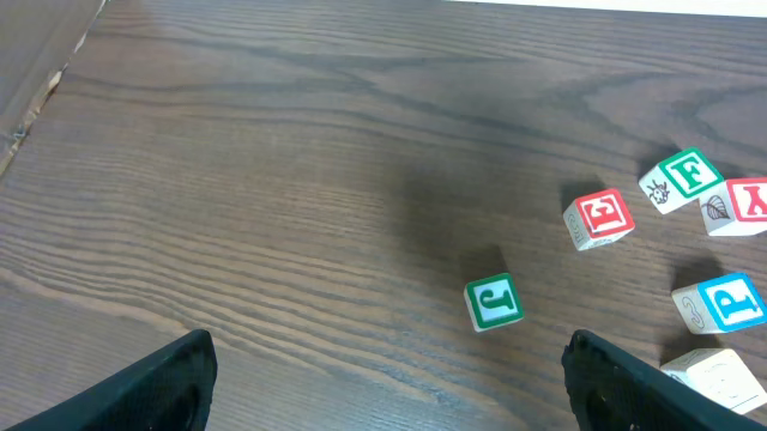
width across the green block at pixel column 494, row 303: 32 mm
